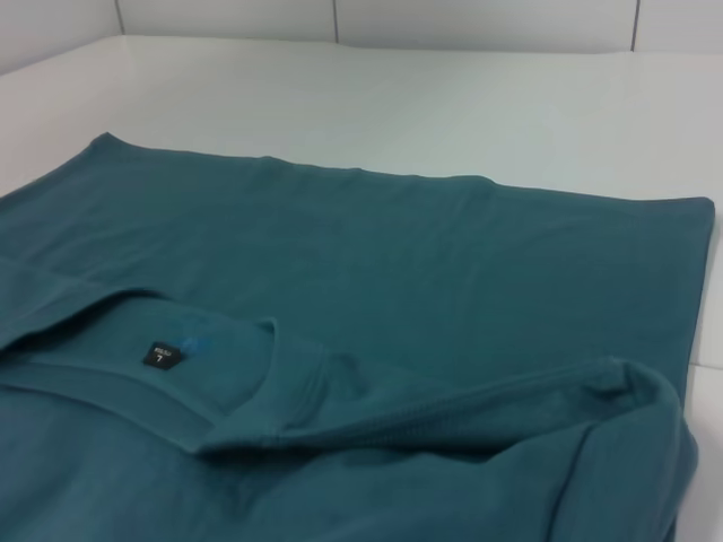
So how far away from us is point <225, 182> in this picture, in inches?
Roughly 22 inches.

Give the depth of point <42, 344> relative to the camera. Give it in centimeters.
Depth: 36 centimeters.

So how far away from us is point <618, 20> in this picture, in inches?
Estimated at 32 inches.

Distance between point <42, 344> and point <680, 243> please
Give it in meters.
Somewhere around 0.38 meters.

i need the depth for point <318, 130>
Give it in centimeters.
The depth is 67 centimeters.

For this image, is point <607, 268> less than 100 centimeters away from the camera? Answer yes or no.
yes

